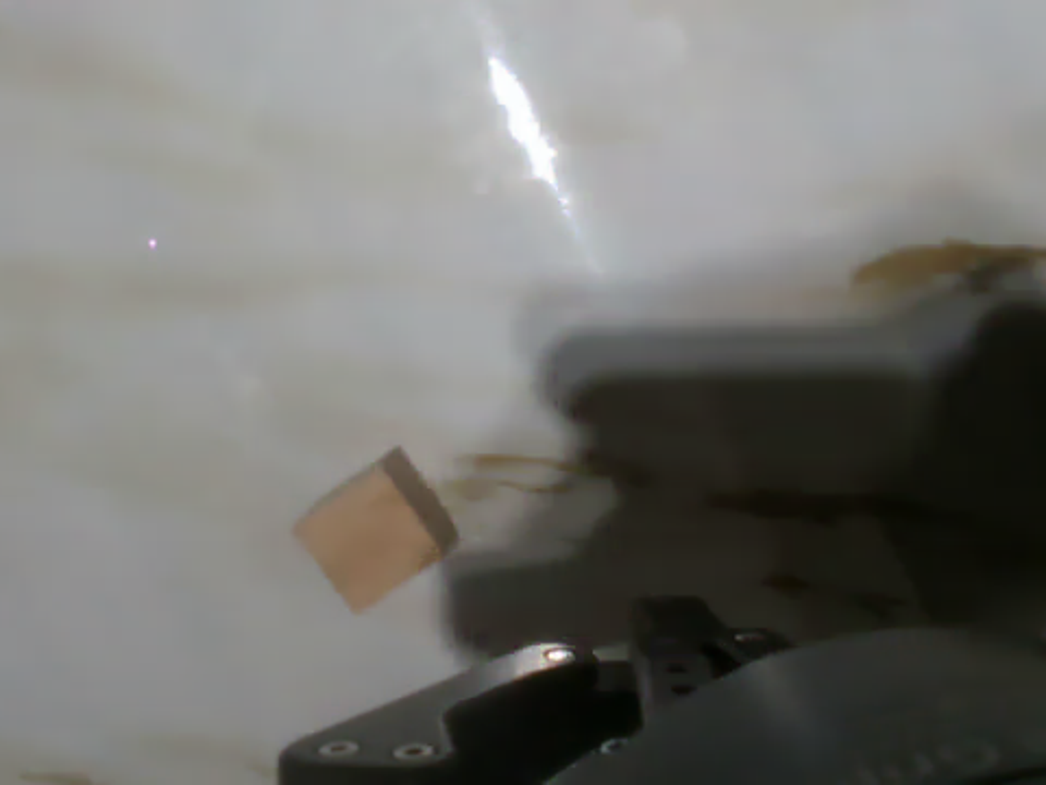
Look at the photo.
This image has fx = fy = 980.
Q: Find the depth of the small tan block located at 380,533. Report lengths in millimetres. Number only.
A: 291
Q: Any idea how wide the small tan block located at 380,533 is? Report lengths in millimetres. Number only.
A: 41
